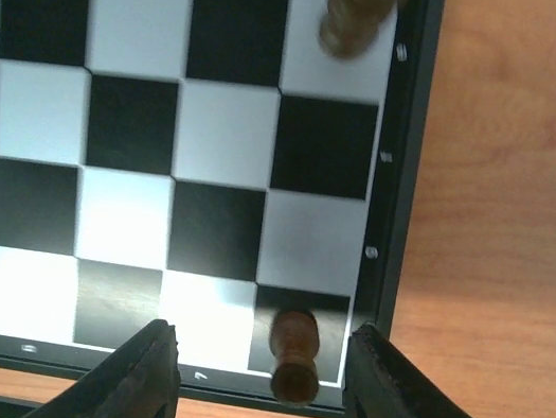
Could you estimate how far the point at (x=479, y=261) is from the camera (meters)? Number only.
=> 0.153
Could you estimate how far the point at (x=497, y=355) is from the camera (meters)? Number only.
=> 0.158
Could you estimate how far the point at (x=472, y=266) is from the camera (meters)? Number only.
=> 0.154
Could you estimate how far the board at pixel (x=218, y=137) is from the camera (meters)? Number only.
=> 0.133
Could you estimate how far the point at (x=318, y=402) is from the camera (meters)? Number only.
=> 0.147
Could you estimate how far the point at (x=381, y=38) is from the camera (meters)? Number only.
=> 0.128
